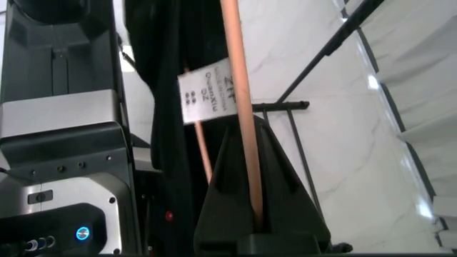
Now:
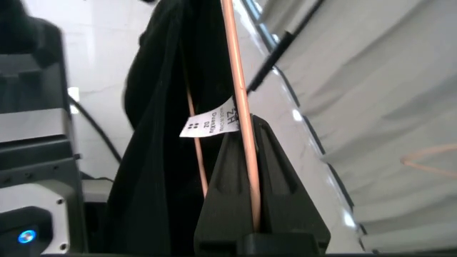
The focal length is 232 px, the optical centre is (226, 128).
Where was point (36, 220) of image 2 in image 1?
[90, 218]
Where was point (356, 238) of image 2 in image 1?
[433, 231]
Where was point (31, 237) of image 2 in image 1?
[86, 235]
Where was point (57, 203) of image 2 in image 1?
[109, 201]
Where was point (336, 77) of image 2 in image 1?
[440, 34]
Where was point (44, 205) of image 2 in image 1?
[97, 203]
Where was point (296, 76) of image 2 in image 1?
[379, 33]
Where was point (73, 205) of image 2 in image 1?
[125, 203]
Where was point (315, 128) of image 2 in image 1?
[395, 98]
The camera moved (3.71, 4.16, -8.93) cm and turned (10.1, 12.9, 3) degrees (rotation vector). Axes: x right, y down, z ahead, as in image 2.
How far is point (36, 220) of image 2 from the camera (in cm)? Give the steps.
In image 1: (90, 218)
Lens distortion: small
With the camera's turn undone = (90, 218) rotated by (-10.1, -12.9, -3) degrees = (-6, 305)
Shift in y = 305 - 220 = 85 px
Pixels from centre = 305 - 128 = 177 px
Depth = (focal length * move down - pixels from centre * move ahead) / shift = (232 * 4.16 - 177 * (-8.93)) / 85 = (965.12 - (-1580.61)) / 85 = 2545.73 / 85 = 29.9 cm
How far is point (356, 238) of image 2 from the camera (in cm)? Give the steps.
In image 1: (433, 231)
Lens distortion: small
With the camera's turn undone = (433, 231) rotated by (-10.1, -12.9, -3) degrees = (372, 253)
Shift in x = 372 - 356 = 16 px
Pixels from centre = 372 - 226 = 146 px
Depth = (focal length * move right - pixels from centre * move ahead) / shift = (232 * 3.71 - 146 * (-8.93)) / 16 = (860.72 - (-1303.78)) / 16 = 2164.5 / 16 = 135.3 cm
